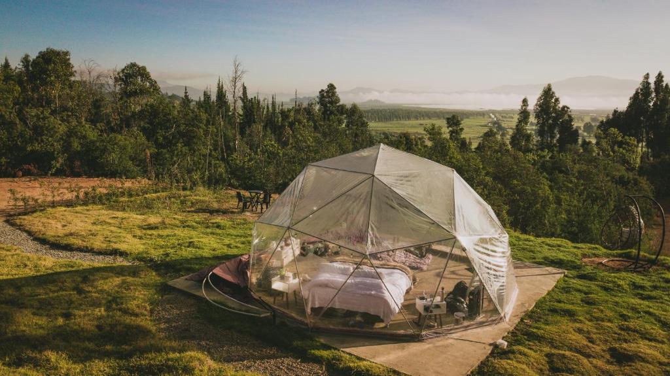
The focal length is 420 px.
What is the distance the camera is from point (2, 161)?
1123 inches

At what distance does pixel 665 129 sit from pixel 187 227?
58507 millimetres

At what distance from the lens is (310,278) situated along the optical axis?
8906 millimetres

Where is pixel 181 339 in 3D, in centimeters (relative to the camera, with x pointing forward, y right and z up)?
(791, -292, -289)

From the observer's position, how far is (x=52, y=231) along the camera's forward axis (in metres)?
15.1

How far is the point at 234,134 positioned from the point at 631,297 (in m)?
49.5

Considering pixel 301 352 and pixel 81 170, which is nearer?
pixel 301 352

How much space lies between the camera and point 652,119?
172 feet

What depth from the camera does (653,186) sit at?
4453cm

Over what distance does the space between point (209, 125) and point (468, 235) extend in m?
47.8

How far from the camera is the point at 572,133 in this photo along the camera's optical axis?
55531 mm

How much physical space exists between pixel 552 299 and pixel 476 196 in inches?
121

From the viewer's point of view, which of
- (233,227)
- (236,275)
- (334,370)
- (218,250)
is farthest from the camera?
(233,227)

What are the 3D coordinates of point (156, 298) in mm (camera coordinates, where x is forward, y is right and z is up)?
(9680, -4166, -2575)

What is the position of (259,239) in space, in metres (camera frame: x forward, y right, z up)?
(10.15, -1.84, -1.25)

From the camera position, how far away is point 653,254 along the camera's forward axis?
19250mm

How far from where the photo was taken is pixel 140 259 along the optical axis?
12.6 meters

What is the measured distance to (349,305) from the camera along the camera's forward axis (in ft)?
27.5

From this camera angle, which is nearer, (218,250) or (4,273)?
(4,273)

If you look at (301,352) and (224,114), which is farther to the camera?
(224,114)

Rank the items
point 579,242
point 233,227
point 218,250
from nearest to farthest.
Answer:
1. point 218,250
2. point 233,227
3. point 579,242

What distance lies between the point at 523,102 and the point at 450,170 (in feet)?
177

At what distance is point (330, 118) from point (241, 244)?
40.7 meters
